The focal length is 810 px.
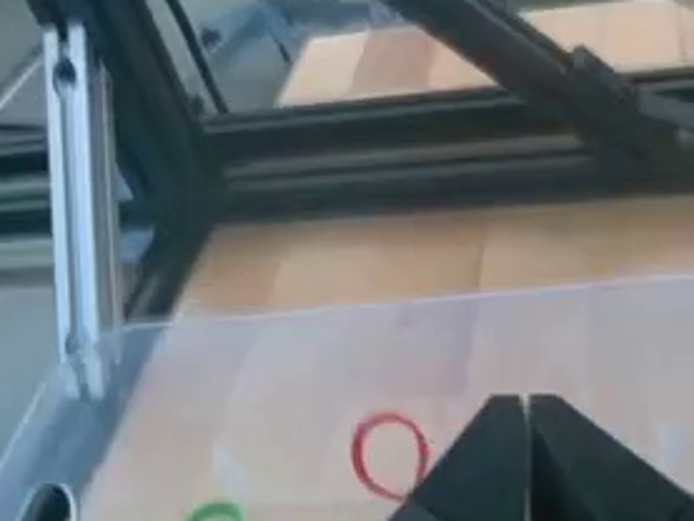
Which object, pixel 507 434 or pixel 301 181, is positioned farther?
pixel 301 181

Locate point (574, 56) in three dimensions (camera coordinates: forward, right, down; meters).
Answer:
(0.320, 0.091, -0.081)

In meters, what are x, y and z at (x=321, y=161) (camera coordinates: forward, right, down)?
(0.405, -0.011, -0.048)

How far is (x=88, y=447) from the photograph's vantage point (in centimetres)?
32.3

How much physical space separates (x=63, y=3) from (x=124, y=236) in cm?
10.4

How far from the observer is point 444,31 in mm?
311

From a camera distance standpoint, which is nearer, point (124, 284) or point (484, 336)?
point (484, 336)

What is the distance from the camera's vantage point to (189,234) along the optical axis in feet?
1.33

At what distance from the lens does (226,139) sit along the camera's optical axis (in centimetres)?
41.7

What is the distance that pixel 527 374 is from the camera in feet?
0.95

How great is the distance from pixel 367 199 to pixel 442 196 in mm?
36

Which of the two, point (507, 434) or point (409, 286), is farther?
point (409, 286)

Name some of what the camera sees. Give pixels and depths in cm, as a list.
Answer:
- bin [655,326]: 28.8 cm

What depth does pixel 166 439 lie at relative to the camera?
1.031 feet

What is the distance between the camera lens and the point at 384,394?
0.30m

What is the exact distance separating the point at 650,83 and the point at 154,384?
10.02 inches

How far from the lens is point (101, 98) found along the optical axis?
363mm

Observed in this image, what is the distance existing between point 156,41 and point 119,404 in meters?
0.16
